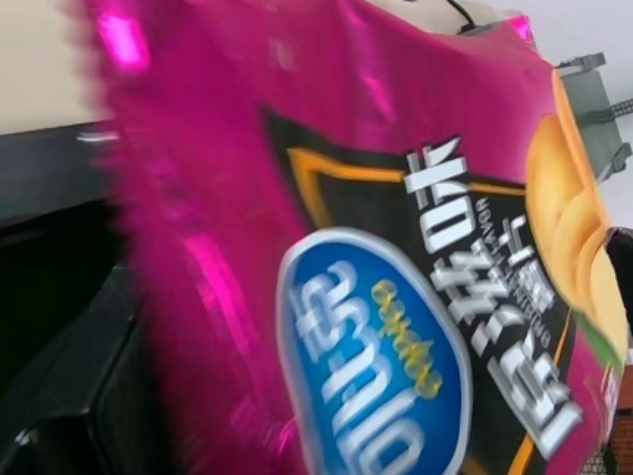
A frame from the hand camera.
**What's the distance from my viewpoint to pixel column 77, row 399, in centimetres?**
~6.6 centimetres

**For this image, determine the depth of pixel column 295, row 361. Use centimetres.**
~7.7 centimetres

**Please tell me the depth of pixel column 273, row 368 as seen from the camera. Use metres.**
~0.072 metres

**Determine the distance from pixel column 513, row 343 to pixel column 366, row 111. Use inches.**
~2.1 inches

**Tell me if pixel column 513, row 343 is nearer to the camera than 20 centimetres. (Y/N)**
Y

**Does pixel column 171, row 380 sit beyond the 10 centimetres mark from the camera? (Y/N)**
N

